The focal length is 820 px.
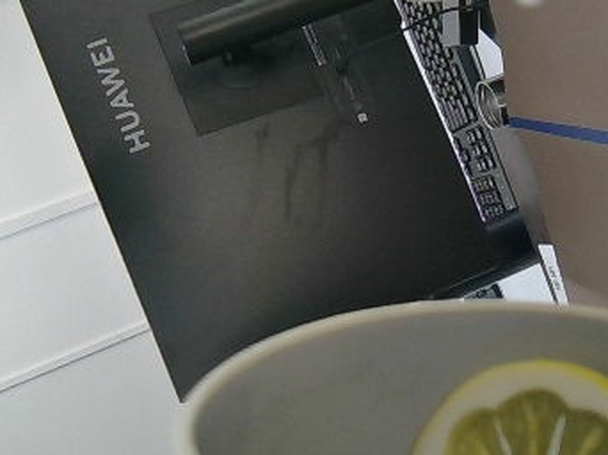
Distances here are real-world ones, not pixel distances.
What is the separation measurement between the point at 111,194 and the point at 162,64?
12.5 centimetres

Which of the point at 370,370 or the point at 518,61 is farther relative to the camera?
the point at 518,61

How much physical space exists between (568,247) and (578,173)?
0.303 ft

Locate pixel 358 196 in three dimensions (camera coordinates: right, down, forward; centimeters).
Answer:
(5.0, -2.9, 75.3)

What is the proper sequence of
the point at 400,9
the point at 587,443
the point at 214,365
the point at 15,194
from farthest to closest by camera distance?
the point at 15,194, the point at 400,9, the point at 214,365, the point at 587,443

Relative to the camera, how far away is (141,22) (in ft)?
2.503

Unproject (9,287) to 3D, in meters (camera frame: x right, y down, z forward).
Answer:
(-0.852, 0.175, 2.531)

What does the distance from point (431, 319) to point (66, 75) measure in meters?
0.657

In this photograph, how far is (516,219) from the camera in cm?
90.0

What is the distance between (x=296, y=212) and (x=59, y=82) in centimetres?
23.2

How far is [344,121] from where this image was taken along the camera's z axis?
0.763m

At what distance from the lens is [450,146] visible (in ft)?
2.533

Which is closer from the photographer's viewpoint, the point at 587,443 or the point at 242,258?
the point at 587,443

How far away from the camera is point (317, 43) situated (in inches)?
30.49

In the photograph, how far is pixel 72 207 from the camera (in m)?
2.527

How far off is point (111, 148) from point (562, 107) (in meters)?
0.386

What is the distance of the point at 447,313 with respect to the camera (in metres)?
0.153

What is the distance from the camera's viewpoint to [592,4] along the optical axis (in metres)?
0.503

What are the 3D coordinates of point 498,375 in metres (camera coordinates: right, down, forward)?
(0.036, 0.028, 0.149)

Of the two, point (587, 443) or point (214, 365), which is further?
point (214, 365)

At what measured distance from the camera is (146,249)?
72.7 cm

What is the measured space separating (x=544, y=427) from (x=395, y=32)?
684 millimetres

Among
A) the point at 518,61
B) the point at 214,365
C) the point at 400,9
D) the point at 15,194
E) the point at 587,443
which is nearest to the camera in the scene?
the point at 587,443
